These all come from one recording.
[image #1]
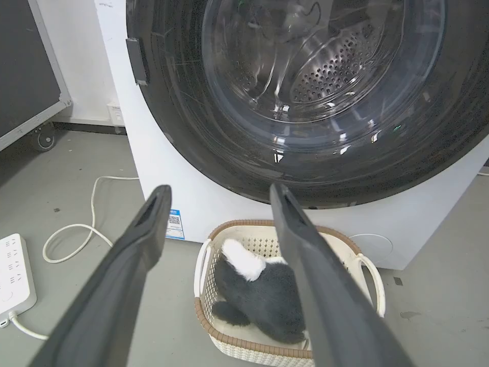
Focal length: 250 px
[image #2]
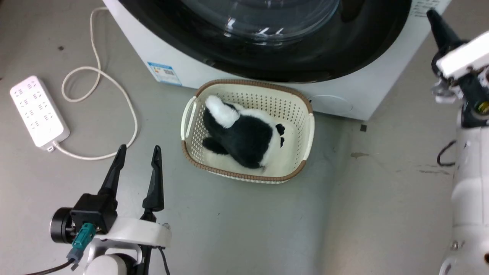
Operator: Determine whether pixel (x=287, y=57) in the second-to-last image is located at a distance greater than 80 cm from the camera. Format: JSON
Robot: {"result": false}
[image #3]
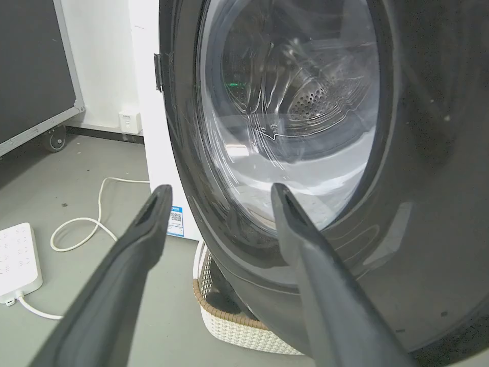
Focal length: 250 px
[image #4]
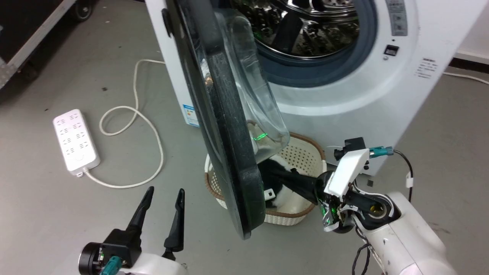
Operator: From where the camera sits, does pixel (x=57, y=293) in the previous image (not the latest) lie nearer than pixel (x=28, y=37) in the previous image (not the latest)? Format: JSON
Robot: {"result": true}
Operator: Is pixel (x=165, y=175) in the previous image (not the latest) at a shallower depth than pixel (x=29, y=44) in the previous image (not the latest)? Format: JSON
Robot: {"result": true}
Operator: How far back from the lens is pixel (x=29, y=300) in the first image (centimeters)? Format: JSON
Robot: {"result_cm": 51.2}
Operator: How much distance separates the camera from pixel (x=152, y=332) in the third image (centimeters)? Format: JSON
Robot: {"result_cm": 51.5}
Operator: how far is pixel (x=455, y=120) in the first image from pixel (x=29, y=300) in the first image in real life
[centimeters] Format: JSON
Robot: {"result_cm": 84.7}
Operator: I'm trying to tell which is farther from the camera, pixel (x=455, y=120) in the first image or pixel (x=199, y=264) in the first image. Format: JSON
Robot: {"result": "pixel (x=199, y=264) in the first image"}
